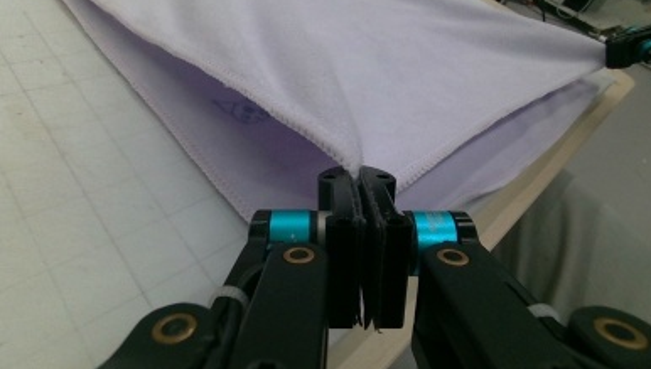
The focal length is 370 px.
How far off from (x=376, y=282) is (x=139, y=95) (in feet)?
0.529

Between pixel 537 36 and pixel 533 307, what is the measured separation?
0.319m

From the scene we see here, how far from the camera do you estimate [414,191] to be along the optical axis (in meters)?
0.186

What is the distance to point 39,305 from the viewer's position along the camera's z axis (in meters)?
0.110

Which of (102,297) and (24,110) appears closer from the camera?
(102,297)

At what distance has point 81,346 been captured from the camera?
106mm

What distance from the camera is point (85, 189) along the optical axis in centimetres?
14.0

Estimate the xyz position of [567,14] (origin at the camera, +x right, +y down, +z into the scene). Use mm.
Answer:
(1761, -1242, 2671)

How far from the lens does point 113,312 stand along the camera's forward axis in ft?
0.376

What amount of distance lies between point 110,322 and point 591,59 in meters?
0.386

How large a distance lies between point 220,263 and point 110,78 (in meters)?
0.122

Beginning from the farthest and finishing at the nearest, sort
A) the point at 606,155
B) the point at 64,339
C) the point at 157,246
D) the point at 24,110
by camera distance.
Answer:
the point at 606,155, the point at 24,110, the point at 157,246, the point at 64,339

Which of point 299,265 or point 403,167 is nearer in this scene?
point 299,265

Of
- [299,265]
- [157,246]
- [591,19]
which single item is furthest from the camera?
[591,19]

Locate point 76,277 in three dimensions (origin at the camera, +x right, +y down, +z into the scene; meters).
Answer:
(-0.082, 0.031, 0.118)

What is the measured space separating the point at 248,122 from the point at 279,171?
0.113 ft

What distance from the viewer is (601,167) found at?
5.208 ft

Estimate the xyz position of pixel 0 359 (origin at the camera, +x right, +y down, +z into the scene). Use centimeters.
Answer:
(-9.0, 4.9, 9.9)

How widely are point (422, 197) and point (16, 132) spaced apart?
184 mm

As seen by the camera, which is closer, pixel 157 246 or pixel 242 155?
pixel 157 246

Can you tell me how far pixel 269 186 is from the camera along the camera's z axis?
0.163 metres

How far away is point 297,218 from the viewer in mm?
84

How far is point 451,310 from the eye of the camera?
0.061 metres
